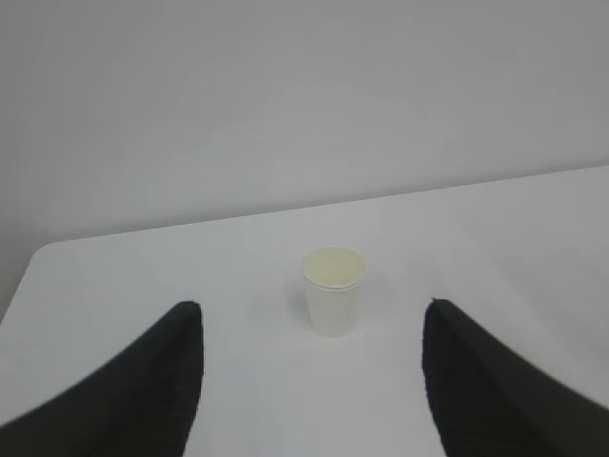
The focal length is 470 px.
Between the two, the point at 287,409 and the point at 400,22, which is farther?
the point at 400,22

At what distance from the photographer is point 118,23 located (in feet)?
1.877

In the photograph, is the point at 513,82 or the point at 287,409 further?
the point at 513,82

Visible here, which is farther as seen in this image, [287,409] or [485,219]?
[485,219]

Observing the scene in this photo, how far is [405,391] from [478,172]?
1.533 ft

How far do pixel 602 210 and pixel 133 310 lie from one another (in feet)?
2.282

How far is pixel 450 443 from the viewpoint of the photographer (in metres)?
0.097

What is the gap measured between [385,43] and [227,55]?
0.710ft

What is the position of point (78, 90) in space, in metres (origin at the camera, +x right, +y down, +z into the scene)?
(-0.293, -0.158, 0.612)

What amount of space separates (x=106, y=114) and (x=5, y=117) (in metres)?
0.125

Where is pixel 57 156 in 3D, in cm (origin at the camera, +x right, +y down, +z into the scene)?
(-34.6, -7.9, 66.2)

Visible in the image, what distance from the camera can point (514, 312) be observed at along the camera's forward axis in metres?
0.559

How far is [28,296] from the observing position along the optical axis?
616mm

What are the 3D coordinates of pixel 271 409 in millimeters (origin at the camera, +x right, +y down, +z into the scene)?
(-33, 194, 464)

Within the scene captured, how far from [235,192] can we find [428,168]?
0.326 m

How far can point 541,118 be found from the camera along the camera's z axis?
772mm

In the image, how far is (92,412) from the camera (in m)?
0.071

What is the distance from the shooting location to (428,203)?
763mm

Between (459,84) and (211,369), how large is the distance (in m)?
0.531

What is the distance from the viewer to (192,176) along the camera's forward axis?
0.718m

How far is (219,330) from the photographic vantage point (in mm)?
552
